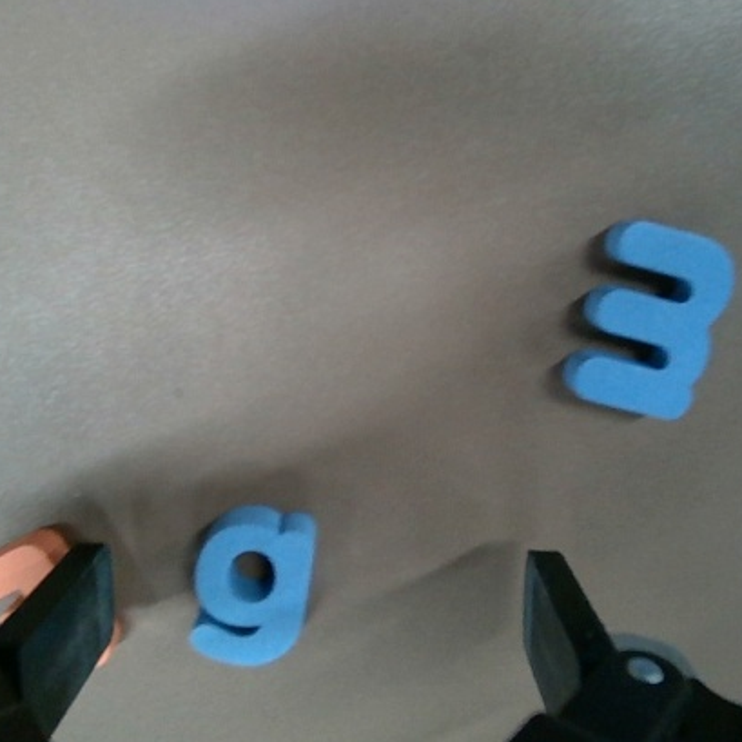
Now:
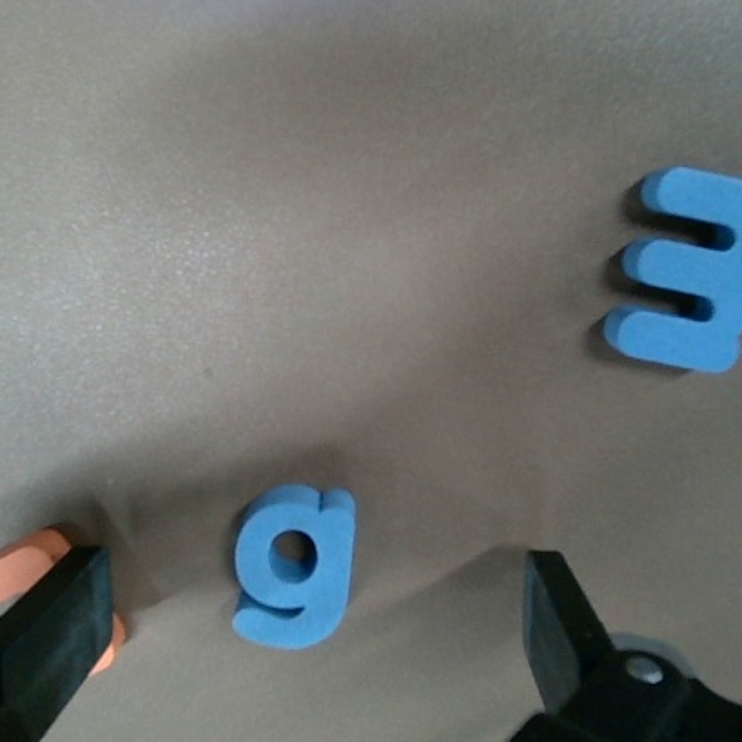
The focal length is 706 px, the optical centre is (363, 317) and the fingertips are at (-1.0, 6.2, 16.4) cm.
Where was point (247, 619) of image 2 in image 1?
[204, 635]
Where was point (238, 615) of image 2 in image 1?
[195, 631]
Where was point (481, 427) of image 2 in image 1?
[442, 458]
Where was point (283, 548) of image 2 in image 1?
[243, 568]
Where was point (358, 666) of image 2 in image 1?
[322, 674]
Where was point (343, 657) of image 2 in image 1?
[307, 666]
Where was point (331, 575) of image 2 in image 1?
[289, 595]
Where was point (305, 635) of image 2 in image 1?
[260, 653]
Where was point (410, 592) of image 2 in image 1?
[368, 612]
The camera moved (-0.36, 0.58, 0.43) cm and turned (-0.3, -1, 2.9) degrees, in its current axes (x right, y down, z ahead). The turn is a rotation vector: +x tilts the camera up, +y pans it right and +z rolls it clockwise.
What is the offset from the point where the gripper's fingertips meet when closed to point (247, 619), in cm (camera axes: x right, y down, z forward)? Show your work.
Same point in image 1: (204, 635)
Lens distortion: small
Without the rotation = (204, 635) rotated by (0.3, 1, -2.9) degrees = (233, 637)
Parallax in y = 637 - 619 = 18 px
Pixels from centre = 637 - 317 = 320 px
Depth = (focal length * move down - pixels from centre * move ahead) / parallax = (706 * 0.58 - 320 * 0.43) / 18 = (409.48 - 137.6) / 18 = 271.88 / 18 = 15.1 cm
Right of the camera = (x - centre x) * depth / focal length = (247 - 363) * 15.1 / 706 = -2.5 cm
Down from the camera = (y - centre y) * depth / focal length = (619 - 317) * 15.1 / 706 = 6.5 cm
Offset = (right, down, depth) - fingertips = (-2.5, 6.5, 15.1) - (-1.0, 6.2, 16.4) = (-1.5, 0.3, -1.3) cm
Would closing now pinch that exact spot? yes
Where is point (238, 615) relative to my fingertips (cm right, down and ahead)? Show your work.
Same point in image 1: (195, 631)
Lens distortion: small
Without the rotation = (195, 631) rotated by (0.3, 1, -2.9) degrees = (224, 633)
Parallax in y = 633 - 615 = 18 px
Pixels from centre = 633 - 317 = 316 px
Depth = (focal length * move down - pixels from centre * move ahead) / parallax = (706 * 0.58 - 316 * 0.43) / 18 = (409.48 - 135.88) / 18 = 273.6 / 18 = 15.2 cm
Right of the camera = (x - centre x) * depth / focal length = (238 - 363) * 15.2 / 706 = -2.7 cm
Down from the camera = (y - centre y) * depth / focal length = (615 - 317) * 15.2 / 706 = 6.4 cm
Offset = (right, down, depth) - fingertips = (-2.7, 6.4, 15.2) - (-1.0, 6.2, 16.4) = (-1.7, 0.2, -1.2) cm
Would closing now pinch that exact spot? yes
